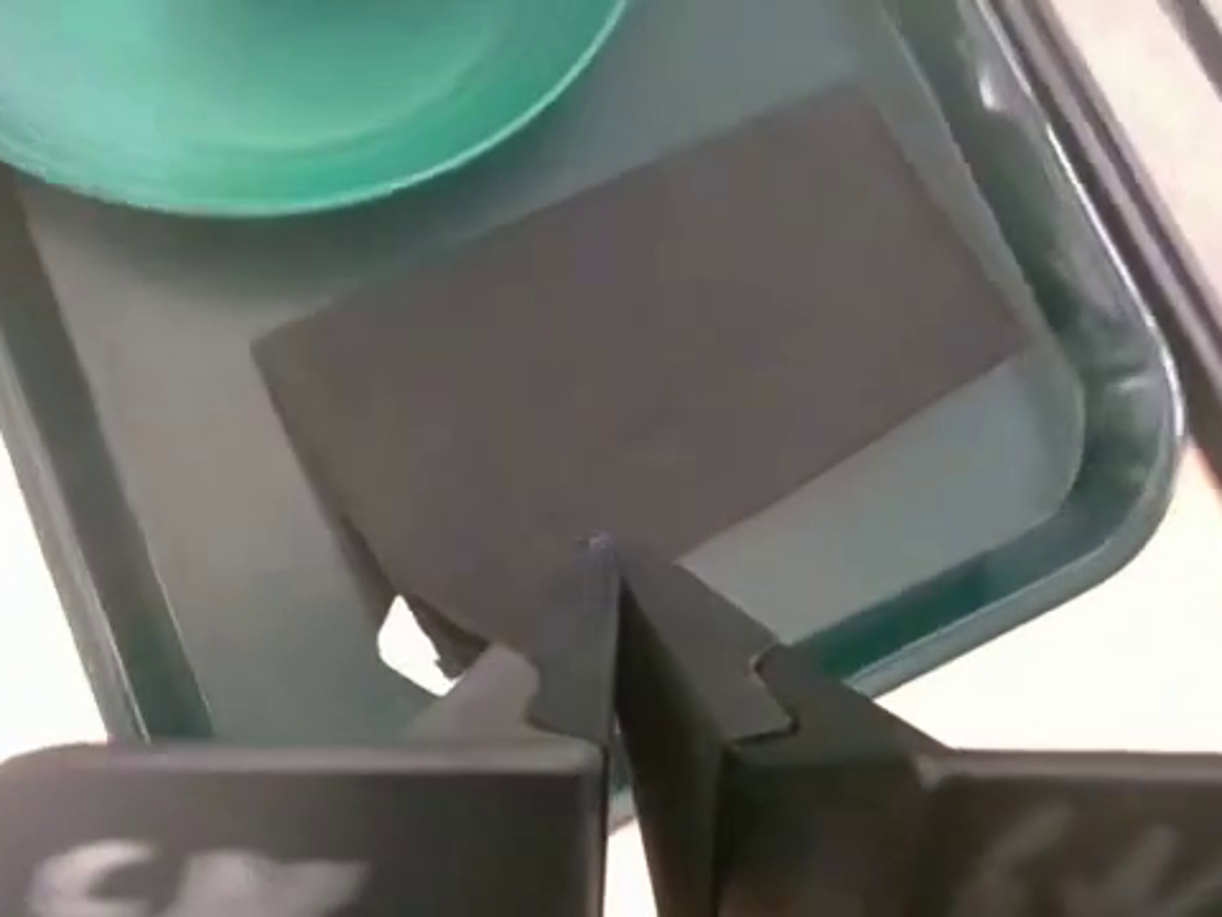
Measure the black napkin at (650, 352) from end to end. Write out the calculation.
Actual size ≈ 23.6 cm
Edge pixels: (338, 516), (936, 203)
Apparent size = √((936 − 338)² + (516 − 203)²) = 675 px
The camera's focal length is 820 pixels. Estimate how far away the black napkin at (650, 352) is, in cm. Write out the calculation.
Distance from the camera = focal length × actual size / apparent size = 820 × 23.6 / 675 = 28.7 cm
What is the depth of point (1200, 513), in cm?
28.3
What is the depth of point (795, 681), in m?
0.07
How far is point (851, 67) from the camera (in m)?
0.30
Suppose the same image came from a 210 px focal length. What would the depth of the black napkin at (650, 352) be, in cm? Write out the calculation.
Distance from the camera = focal length × actual size / apparent size = 210 × 23.6 / 675 = 7.3 cm
